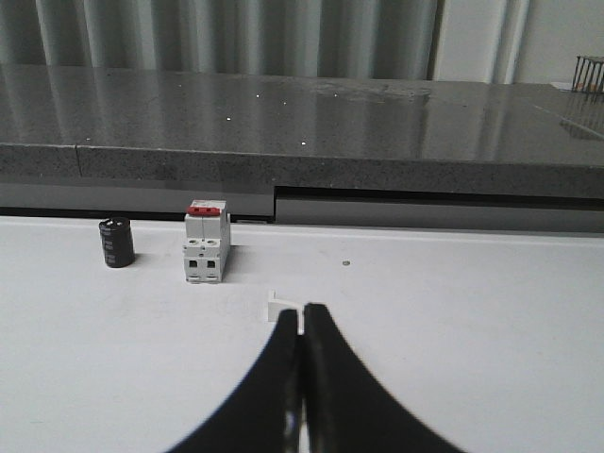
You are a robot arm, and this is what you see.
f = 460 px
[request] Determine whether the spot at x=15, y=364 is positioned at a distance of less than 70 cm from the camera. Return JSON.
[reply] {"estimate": true}
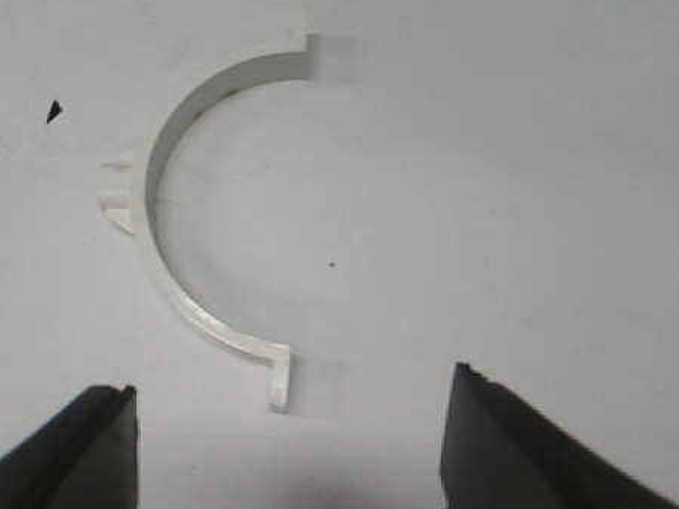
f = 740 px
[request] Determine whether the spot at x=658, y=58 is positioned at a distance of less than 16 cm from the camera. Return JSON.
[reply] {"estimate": false}
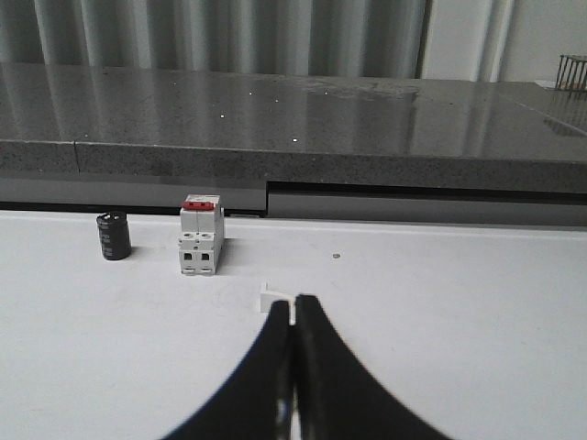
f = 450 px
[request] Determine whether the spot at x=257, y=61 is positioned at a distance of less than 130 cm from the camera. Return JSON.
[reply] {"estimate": true}
